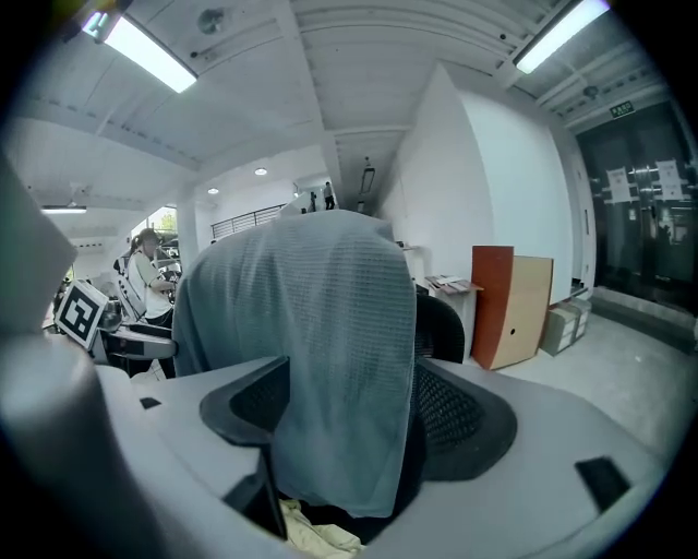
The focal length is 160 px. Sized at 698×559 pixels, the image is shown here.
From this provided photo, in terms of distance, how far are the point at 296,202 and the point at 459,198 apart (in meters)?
5.268

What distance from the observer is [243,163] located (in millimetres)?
1891

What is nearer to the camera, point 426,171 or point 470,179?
point 470,179

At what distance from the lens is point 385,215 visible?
4511mm

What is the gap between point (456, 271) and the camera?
1.595 m

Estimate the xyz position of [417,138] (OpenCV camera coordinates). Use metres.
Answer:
(0.959, -1.941, 1.738)

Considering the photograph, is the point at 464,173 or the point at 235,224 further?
the point at 235,224

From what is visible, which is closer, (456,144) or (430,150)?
(456,144)

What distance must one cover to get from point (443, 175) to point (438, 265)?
1.089m

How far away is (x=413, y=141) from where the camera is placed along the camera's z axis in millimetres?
1855

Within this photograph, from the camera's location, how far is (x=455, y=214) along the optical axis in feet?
4.717

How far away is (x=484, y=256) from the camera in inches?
43.37

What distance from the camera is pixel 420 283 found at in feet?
8.706

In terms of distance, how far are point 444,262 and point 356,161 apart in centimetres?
265.8

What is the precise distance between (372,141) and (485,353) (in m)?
3.291

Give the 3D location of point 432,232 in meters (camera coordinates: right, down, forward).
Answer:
(1.136, -0.638, 2.004)

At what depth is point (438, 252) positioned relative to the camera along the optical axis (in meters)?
1.928
